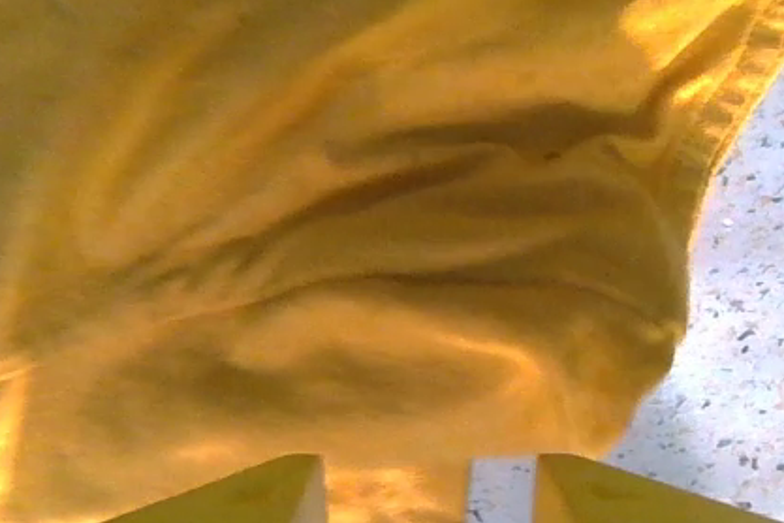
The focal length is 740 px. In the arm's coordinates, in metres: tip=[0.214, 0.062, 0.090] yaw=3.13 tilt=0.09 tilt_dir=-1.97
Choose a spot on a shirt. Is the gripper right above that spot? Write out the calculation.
Shirt: at (286, 136)
Where the gripper would land: (415, 253)
Error right in the picture ~ -0.028 m
Error up in the picture ~ 0.024 m
Picture right, in the arm's axes = (cos(yaw), sin(yaw)) = (cos(3.13), sin(3.13)) = (-1.000, 0.012)
Picture up, in the arm's axes = (-sin(yaw), cos(yaw)) = (-0.012, -1.000)
Move = error right * picture right + error up * picture up = -0.028 * (-1.000, 0.012) + 0.024 * (-0.012, -1.000) = (0.028, -0.024) m
New position = tip + move = (0.214, 0.062) + (0.028, -0.024) = (0.242, 0.038) m
Distance to move = sqrt(0.028**2 + (-0.024)**2) = 0.037 m
Lined up (within 0.02 m)? 0.037 >= 0.02, so no
